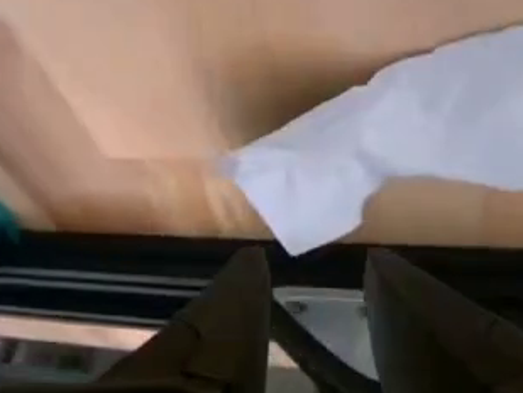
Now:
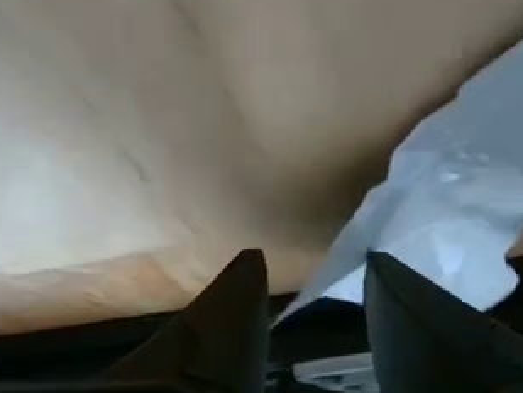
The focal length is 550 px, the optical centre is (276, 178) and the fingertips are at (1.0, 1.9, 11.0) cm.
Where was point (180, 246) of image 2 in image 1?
[216, 162]
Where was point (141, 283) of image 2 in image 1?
[183, 195]
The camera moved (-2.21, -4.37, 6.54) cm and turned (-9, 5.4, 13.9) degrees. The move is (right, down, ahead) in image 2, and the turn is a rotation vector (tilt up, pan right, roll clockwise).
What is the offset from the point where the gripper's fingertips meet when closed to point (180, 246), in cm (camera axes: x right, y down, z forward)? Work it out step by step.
Match in image 1: (216, 162)
Lens distortion: small
With the camera's turn undone = (216, 162) rotated by (9, -5.4, -13.9) degrees = (149, 96)
Disparity in y = 96 - 246 = -150 px
Pixels from centre = 96 - 178 = -82 px
Depth = (focal length * move down - pixels from centre * move ahead) / disparity = (550 * (-4.37) - (-82) * 6.54) / (-150) = (-2403.5 - (-536.28)) / (-150) = -1867.22 / (-150) = 12.4 cm
Right of the camera = (x - centre x) * depth / focal length = (180 - 276) * 12.4 / 550 = -2.2 cm
Down from the camera = (y - centre y) * depth / focal length = (246 - 178) * 12.4 / 550 = 1.5 cm
From the fingertips = (right, down, depth) - fingertips = (-2.2, 1.5, 12.4) - (1.0, 1.9, 11.0) = (-3.2, -0.4, 1.4) cm
Between the fingers? maybe
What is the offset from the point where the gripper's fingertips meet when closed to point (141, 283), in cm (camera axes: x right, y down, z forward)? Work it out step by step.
Match in image 1: (183, 195)
Lens distortion: small
With the camera's turn undone = (183, 195) rotated by (9, -5.4, -13.9) degrees = (125, 137)
Disparity in y = 137 - 283 = -146 px
Pixels from centre = 137 - 178 = -41 px
Depth = (focal length * move down - pixels from centre * move ahead) / disparity = (550 * (-4.37) - (-41) * 6.54) / (-146) = (-2403.5 - (-268.14)) / (-146) = -2135.36 / (-146) = 14.6 cm
Right of the camera = (x - centre x) * depth / focal length = (141 - 276) * 14.6 / 550 = -3.6 cm
Down from the camera = (y - centre y) * depth / focal length = (283 - 178) * 14.6 / 550 = 2.8 cm
From the fingertips = (right, down, depth) - fingertips = (-3.6, 2.8, 14.6) - (1.0, 1.9, 11.0) = (-4.6, 0.9, 3.6) cm
Between the fingers? no
